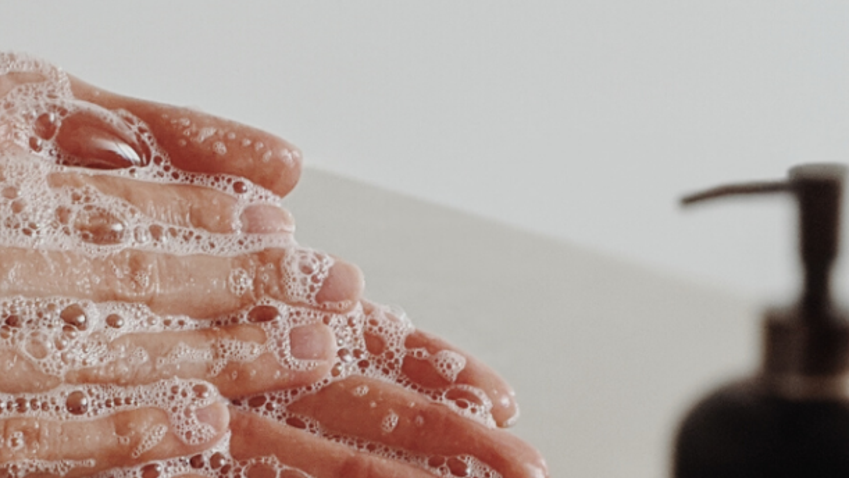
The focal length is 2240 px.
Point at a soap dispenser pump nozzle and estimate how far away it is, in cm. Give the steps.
Pixel: (812, 320)
Edges: (792, 170), (826, 396)
Span in pixels = sqrt((826 - 792)^2 + (396 - 170)^2) = 229 px
True span ≈ 6.0 cm
Depth = focal length * true span / span in pixels = 2240 * 6.0 / 229 = 58.7 cm
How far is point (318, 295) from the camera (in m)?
0.548
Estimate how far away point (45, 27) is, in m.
0.650
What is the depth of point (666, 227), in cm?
70.6
